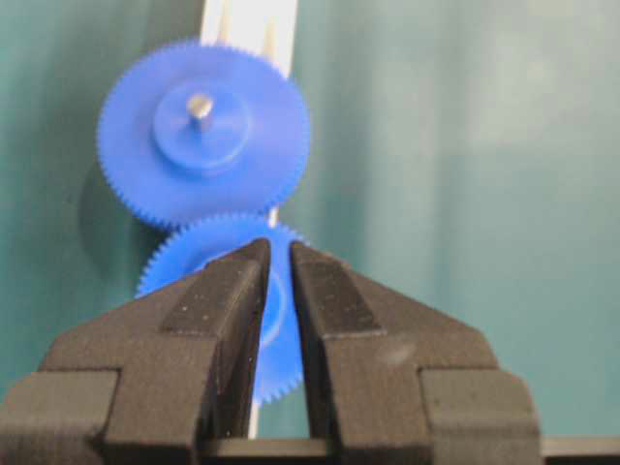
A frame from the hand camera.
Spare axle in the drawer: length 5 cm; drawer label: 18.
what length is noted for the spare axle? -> 5 cm
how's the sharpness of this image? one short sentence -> The image is soft and somewhat blurry.
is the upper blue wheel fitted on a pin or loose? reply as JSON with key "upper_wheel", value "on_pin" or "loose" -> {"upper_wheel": "on_pin"}
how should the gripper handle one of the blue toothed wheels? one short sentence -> Hold it gently by the rim so the fine teeth don't get damaged.
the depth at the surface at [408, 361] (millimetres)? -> 90
